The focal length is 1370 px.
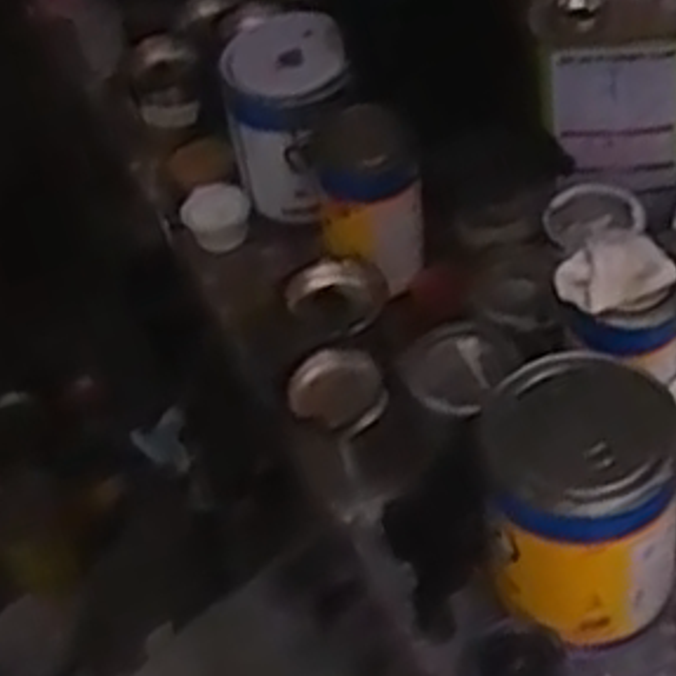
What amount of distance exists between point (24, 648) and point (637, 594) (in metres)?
0.99

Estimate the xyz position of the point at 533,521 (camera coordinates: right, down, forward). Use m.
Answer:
(0.097, 0.090, 0.687)

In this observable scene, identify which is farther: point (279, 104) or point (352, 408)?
point (279, 104)

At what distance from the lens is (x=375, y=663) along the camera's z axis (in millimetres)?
1287

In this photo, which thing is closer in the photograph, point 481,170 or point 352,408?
point 352,408

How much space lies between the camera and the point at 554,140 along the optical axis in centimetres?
90.4

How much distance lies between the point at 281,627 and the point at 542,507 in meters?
0.78

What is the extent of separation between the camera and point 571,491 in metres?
0.68

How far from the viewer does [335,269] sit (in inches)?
35.49

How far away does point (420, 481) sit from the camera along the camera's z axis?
31.80 inches

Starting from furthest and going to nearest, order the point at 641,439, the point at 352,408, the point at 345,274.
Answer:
1. the point at 345,274
2. the point at 352,408
3. the point at 641,439

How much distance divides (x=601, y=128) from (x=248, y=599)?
751 millimetres

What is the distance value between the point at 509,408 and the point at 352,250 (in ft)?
0.72

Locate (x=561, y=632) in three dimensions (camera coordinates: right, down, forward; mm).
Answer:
(119, 156, 744)

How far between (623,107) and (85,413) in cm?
97.2

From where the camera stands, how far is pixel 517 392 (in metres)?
0.73

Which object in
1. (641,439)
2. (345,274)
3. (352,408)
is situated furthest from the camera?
(345,274)

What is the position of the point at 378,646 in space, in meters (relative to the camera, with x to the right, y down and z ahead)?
(0.038, 0.284, 1.303)

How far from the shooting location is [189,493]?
1.61 m

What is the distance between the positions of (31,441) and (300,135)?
877 millimetres

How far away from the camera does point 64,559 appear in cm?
168.3

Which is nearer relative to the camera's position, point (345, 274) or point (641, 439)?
point (641, 439)

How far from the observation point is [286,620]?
1.42 meters
